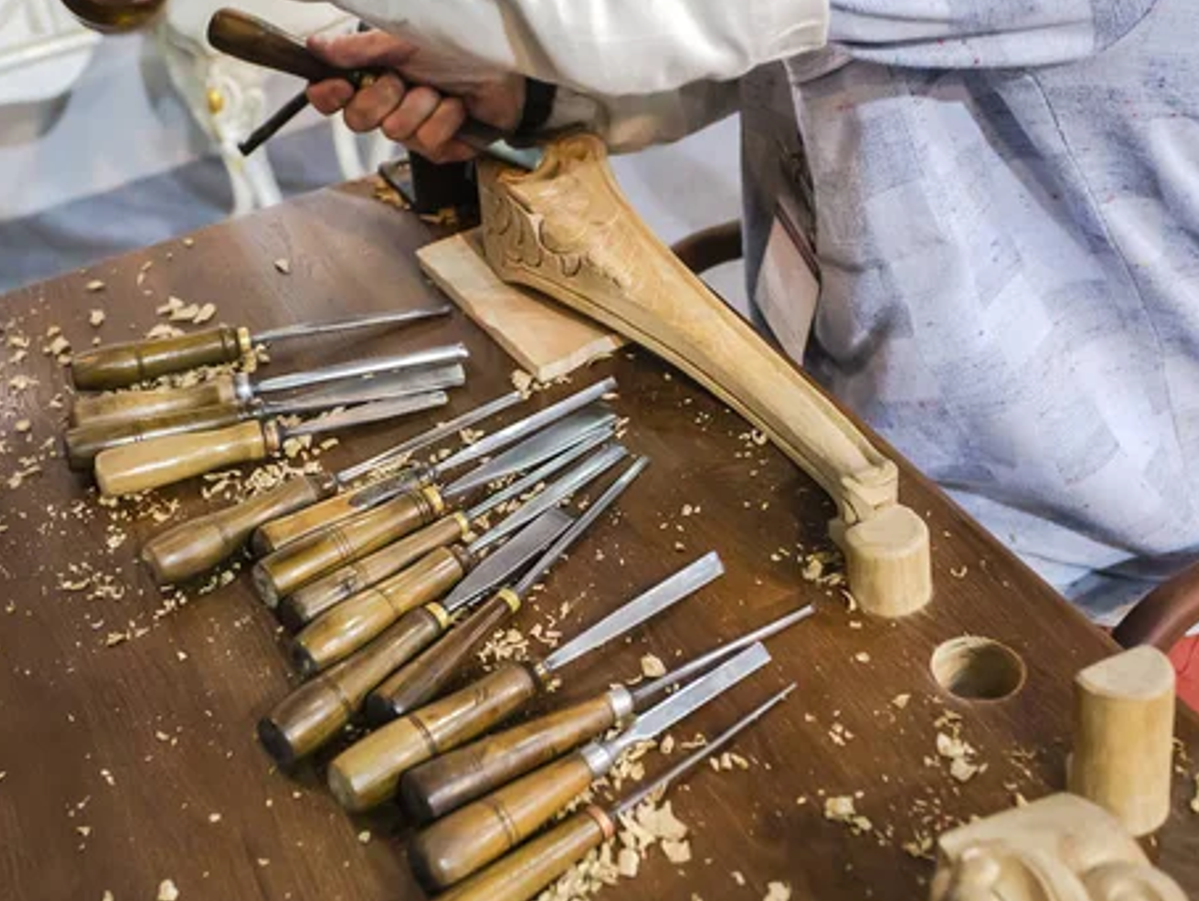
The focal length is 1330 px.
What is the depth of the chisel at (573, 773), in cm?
66.3
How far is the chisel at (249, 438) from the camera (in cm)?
92.7
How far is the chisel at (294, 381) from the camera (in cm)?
98.1
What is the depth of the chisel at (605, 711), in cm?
68.9
